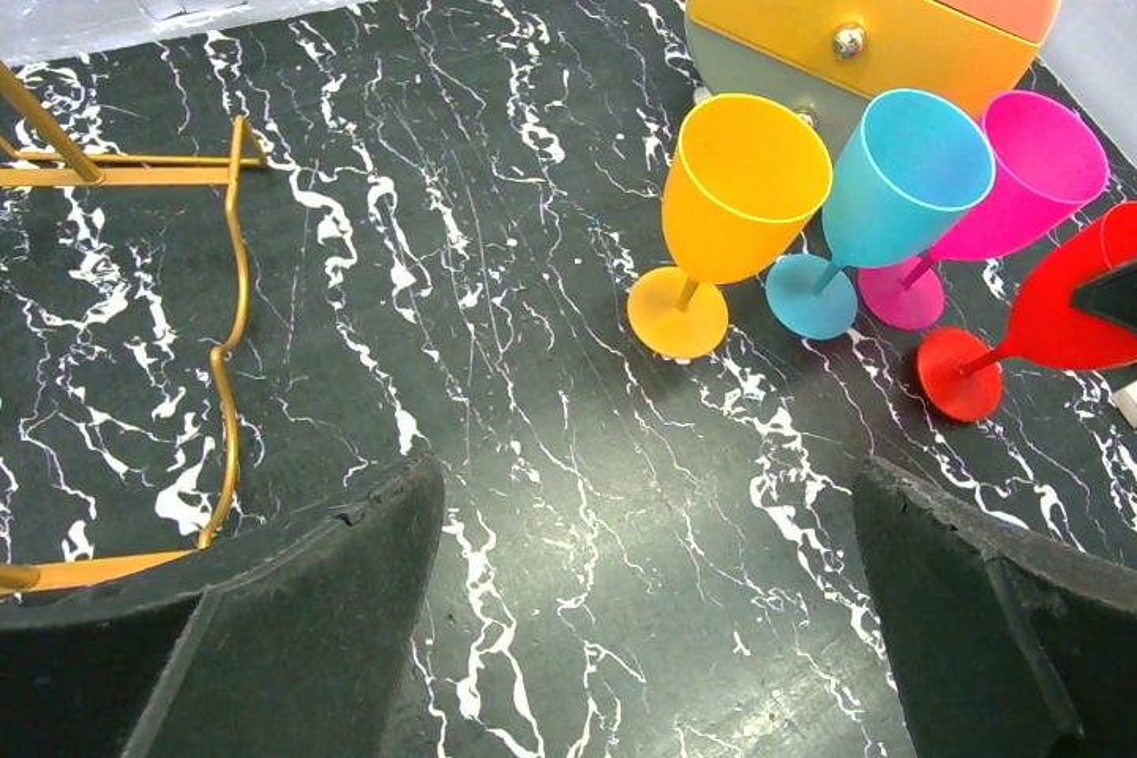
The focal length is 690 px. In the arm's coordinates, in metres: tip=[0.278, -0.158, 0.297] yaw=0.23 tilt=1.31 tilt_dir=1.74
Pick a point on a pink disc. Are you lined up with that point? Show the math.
Pink disc: pixel (904, 307)
Spot straight below the gripper: (550, 610)
Offset right in the picture ≈ 0.261 m
Offset up in the picture ≈ 0.234 m
Picture right, in the arm's axes = (cos(yaw), sin(yaw)) = (cos(0.23), sin(0.23)) = (0.974, 0.228)
Picture up, in the arm's axes = (-sin(yaw), cos(yaw)) = (-0.228, 0.974)
Move = offset right * picture right + offset up * picture up = 0.261 * (0.974, 0.228) + 0.234 * (-0.228, 0.974) = (0.201, 0.287) m
Goal = tip + move = (0.278, -0.158) + (0.201, 0.287) = (0.479, 0.129) m
Distance to move = sqrt(0.201^2 + 0.287^2) = 0.350 m
Lined up (within 0.02 m)? 0.350 >= 0.02, so no
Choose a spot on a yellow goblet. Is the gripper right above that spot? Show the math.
Yellow goblet: pixel (750, 172)
Spot straight below the gripper: (550, 610)
Offset right in the picture ≈ 0.093 m
Offset up in the picture ≈ 0.235 m
Picture right, in the arm's axes = (cos(yaw), sin(yaw)) = (cos(0.23), sin(0.23)) = (0.974, 0.228)
Picture up, in the arm's axes = (-sin(yaw), cos(yaw)) = (-0.228, 0.974)
Move = offset right * picture right + offset up * picture up = 0.093 * (0.974, 0.228) + 0.235 * (-0.228, 0.974) = (0.037, 0.250) m
Goal = tip + move = (0.278, -0.158) + (0.037, 0.250) = (0.315, 0.092) m
Distance to move = sqrt(0.037^2 + 0.250^2) = 0.253 m
Lined up (within 0.02 m)? 0.253 >= 0.02, so no
